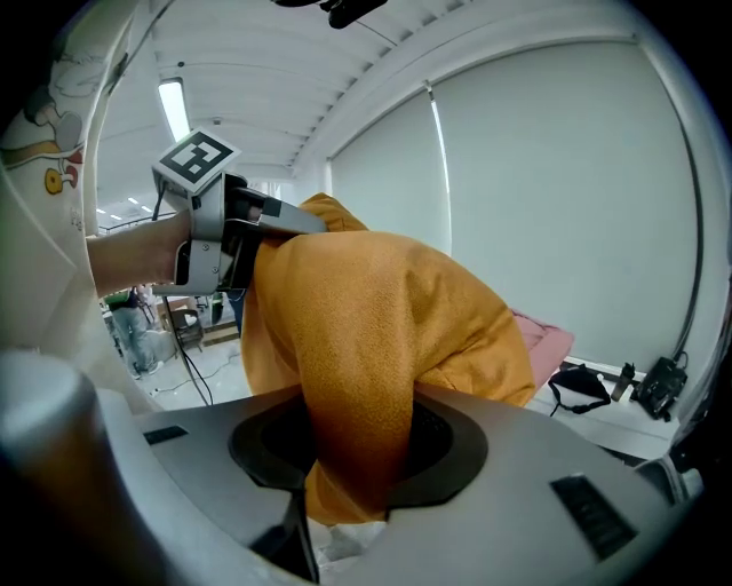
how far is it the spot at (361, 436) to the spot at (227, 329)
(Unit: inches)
About 122.9 in
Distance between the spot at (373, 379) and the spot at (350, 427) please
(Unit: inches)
About 1.0 in
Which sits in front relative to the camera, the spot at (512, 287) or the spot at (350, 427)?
The spot at (350, 427)
